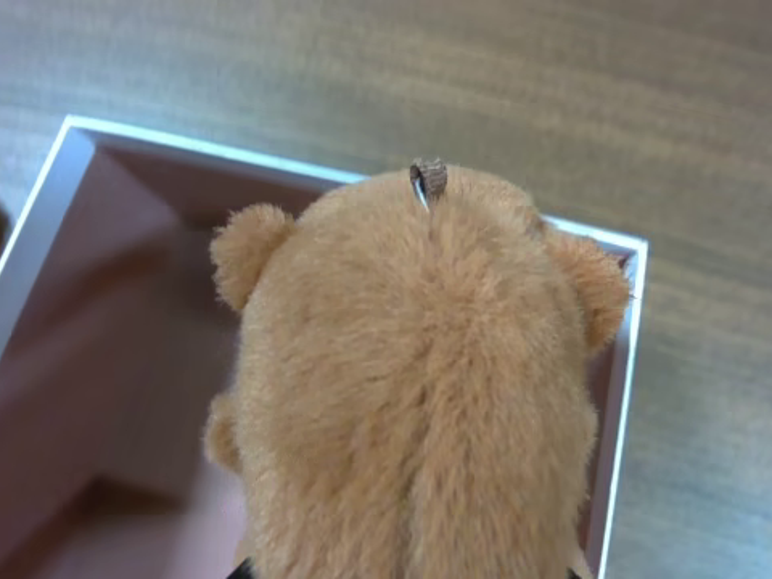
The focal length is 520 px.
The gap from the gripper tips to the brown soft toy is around 0.03 m.
